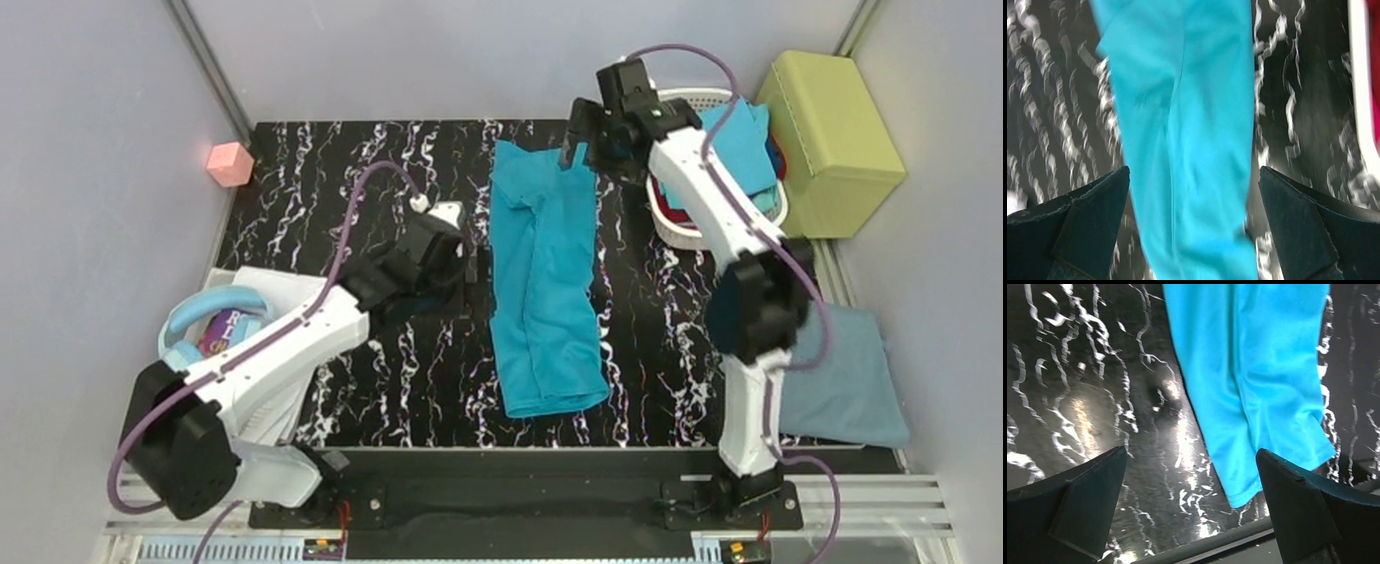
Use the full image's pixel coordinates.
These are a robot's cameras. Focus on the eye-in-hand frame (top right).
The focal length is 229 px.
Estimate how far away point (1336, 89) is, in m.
0.263
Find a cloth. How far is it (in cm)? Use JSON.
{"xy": [1187, 117], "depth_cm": 29.5}
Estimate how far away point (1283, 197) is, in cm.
10.9
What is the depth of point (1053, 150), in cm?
41.1
